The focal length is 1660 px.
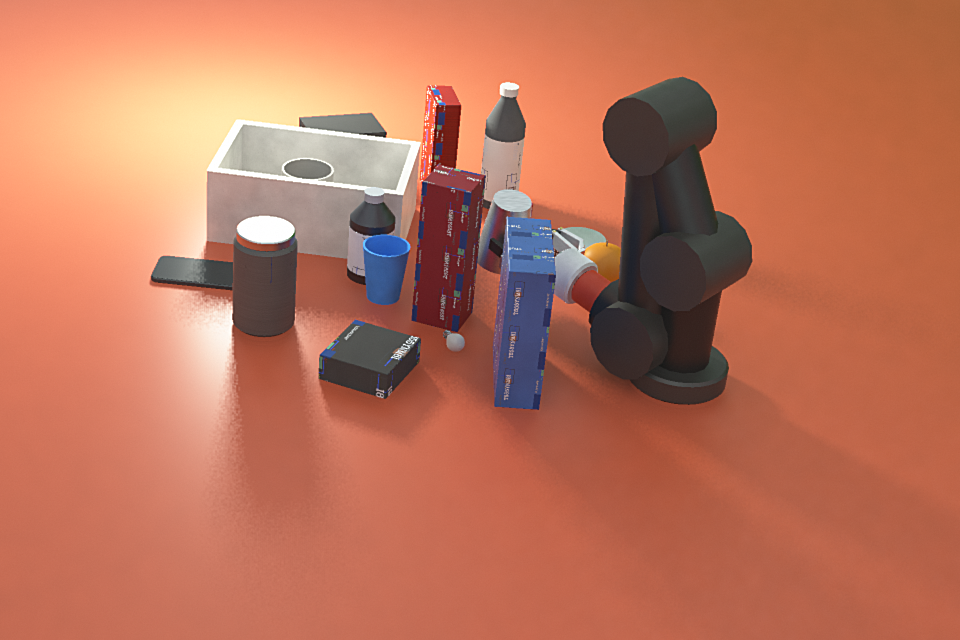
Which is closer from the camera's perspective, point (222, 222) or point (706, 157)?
point (222, 222)

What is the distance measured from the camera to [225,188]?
252.5cm

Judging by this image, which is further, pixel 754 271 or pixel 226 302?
pixel 754 271

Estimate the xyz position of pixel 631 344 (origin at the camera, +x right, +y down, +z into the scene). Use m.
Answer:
(0.207, 0.033, 2.268)

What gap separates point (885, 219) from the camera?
286.0 cm

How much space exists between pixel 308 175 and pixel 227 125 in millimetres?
387

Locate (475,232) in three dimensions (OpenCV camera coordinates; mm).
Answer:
(-6, -124, 2360)

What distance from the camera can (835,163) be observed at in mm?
3051

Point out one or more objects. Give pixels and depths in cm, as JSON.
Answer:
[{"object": "jar", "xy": [264, 276], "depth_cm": 228.4}, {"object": "cup", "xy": [385, 267], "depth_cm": 240.8}]

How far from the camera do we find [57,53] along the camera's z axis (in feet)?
10.43

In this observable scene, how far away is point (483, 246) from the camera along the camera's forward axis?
244.9cm

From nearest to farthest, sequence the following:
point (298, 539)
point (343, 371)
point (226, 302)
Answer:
point (298, 539) → point (343, 371) → point (226, 302)

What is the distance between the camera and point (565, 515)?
2.04m

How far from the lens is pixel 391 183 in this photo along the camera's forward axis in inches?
106.33

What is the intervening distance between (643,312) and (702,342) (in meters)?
0.09

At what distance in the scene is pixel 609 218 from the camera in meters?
2.77

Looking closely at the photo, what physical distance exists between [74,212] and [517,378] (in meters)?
0.83

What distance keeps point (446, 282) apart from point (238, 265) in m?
0.29
